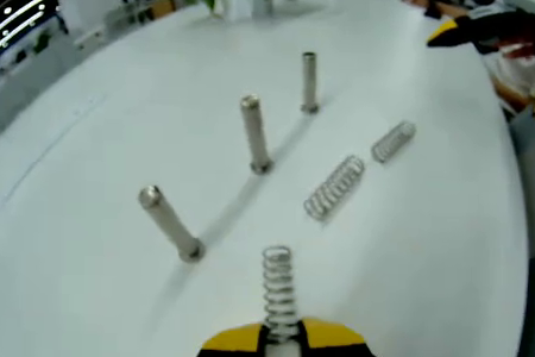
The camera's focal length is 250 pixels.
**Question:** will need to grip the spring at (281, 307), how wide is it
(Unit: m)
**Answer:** about 0.016m

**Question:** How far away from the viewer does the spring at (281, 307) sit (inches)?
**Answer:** about 4.9in

